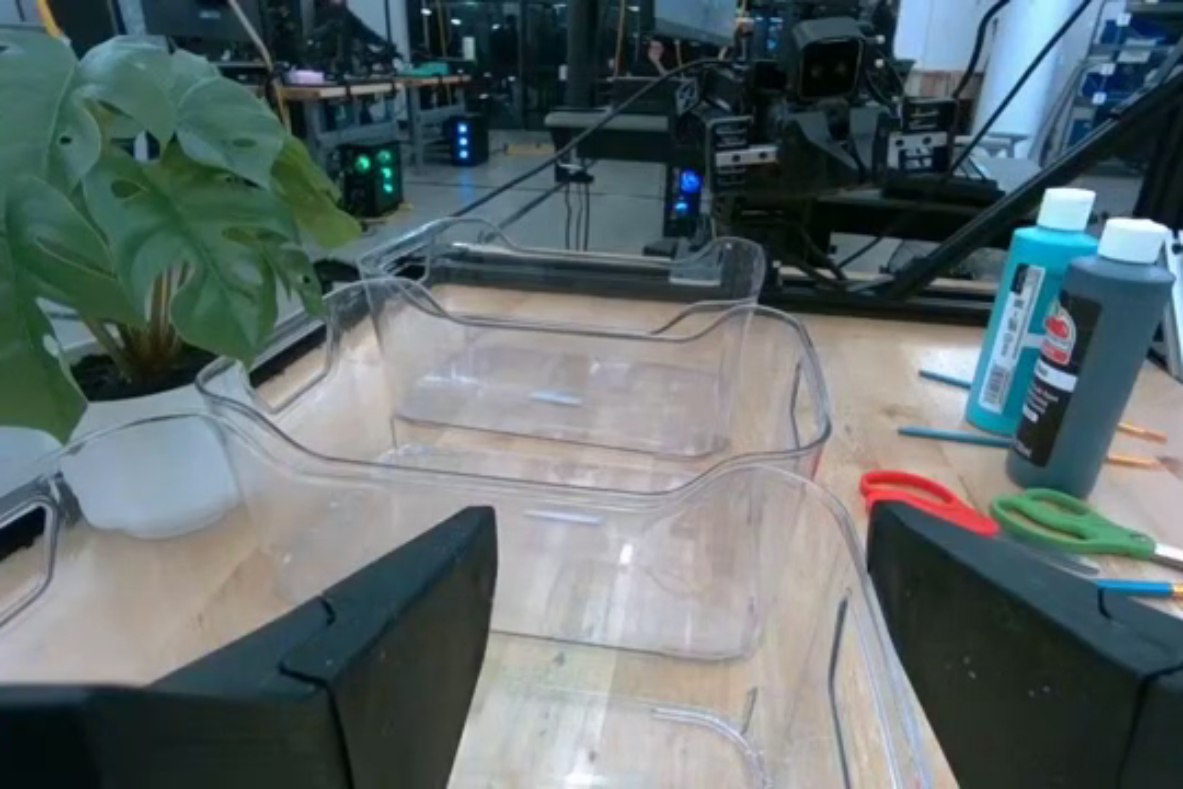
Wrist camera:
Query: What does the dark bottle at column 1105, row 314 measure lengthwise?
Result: It's 15.7cm long.
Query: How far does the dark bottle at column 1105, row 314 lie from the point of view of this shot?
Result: 37.3cm, roughly.
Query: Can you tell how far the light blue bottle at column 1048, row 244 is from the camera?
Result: Roughly 43.5cm.
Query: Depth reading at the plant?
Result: About 25.9cm.
